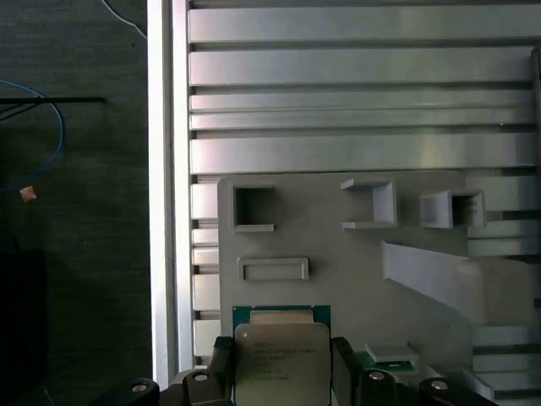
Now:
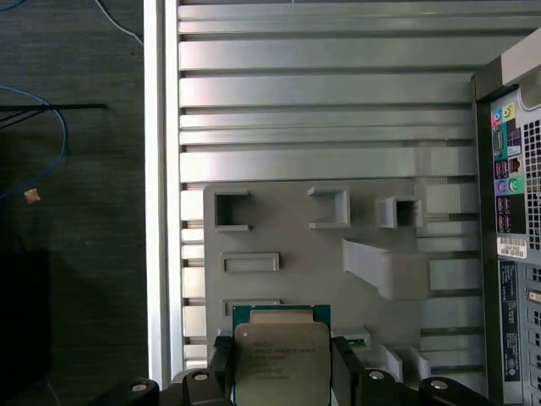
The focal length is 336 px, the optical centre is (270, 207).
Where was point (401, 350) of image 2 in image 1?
[454, 373]
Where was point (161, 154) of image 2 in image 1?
[167, 141]
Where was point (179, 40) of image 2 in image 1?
[188, 8]
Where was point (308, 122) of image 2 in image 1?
[340, 103]
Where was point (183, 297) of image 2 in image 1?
[193, 309]
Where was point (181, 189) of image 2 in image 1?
[191, 182]
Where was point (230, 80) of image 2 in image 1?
[248, 55]
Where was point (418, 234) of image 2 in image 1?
[470, 235]
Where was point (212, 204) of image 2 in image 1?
[230, 198]
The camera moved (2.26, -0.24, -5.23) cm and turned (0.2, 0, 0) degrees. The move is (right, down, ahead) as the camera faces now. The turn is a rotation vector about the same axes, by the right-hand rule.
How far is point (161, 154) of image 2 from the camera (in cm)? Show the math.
Match in image 1: (167, 141)
Lens distortion: small
Corrected for the turn = (167, 141) rotated by (-0.2, 0, 0) degrees = (167, 142)
Parallax in y = 142 − 154 = -12 px
Pixels from centre = 142 − 207 = -65 px
Depth = (focal length × move down − pixels from centre × move ahead) ÷ parallax = (336 × (-0.24) − (-65) × (-5.23)) ÷ (-12) = (-80.64 − 339.95) ÷ (-12) = -420.59 ÷ (-12) = 35.0 cm
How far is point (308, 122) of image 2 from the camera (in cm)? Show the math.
Match in image 1: (340, 103)
Lens distortion: small
Corrected for the turn = (340, 103) rotated by (-0.2, 0, 0) degrees = (340, 104)
Parallax in x = 340 − 308 = 32 px
Pixels from centre = 340 − 270 = 70 px
Depth = (focal length × move right − pixels from centre × move ahead) ÷ parallax = (336 × 2.26 − 70 × (-5.23)) ÷ 32 = (759.36 − (-366.1)) ÷ 32 = 1125.46 ÷ 32 = 35.2 cm
